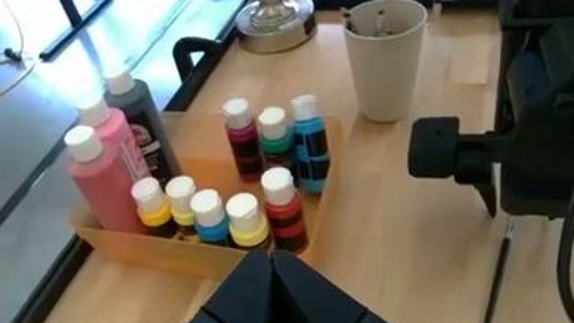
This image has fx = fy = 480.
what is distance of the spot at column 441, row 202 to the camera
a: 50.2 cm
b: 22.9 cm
a: 50.2 cm
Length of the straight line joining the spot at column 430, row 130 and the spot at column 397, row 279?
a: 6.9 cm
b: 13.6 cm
b: 13.6 cm
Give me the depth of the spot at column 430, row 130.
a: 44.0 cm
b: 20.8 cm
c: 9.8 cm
a: 44.0 cm
